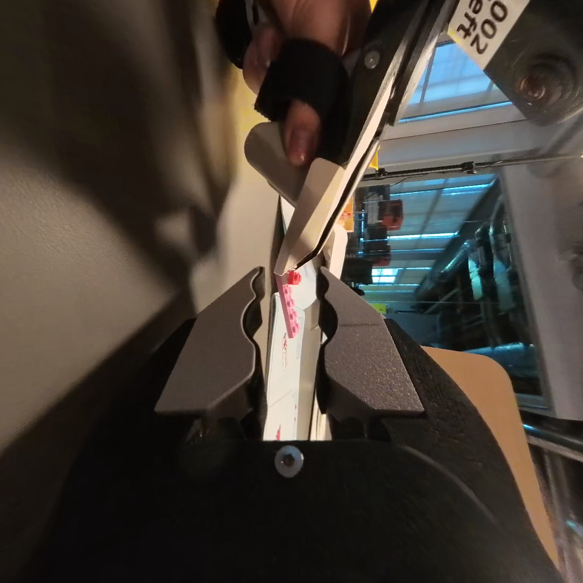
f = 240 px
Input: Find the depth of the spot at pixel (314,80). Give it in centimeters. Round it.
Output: 10 cm
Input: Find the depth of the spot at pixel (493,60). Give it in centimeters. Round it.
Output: 13 cm
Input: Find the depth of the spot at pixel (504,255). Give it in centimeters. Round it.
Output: 332 cm
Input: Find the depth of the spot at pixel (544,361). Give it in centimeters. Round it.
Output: 226 cm
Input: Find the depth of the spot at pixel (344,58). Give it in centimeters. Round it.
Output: 11 cm
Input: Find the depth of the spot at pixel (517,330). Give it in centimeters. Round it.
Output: 319 cm
